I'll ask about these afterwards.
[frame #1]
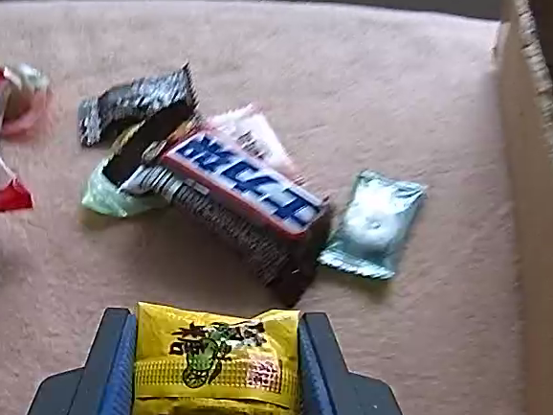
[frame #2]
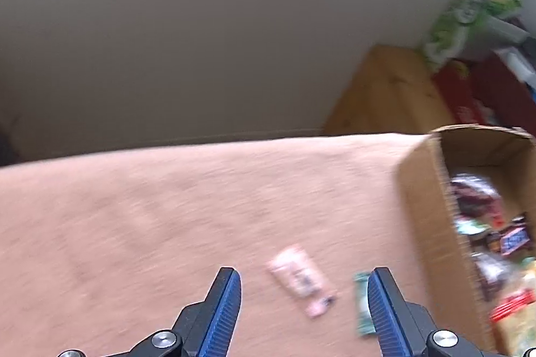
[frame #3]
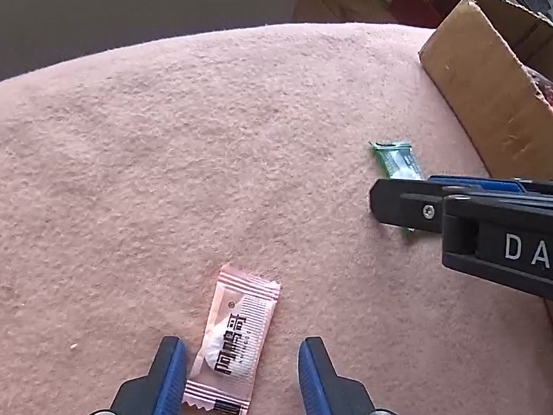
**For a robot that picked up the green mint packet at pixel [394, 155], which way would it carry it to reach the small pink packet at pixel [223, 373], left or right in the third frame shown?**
Left.

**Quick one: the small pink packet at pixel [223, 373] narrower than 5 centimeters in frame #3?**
Yes.

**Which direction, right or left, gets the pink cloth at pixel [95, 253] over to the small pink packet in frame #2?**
Right.

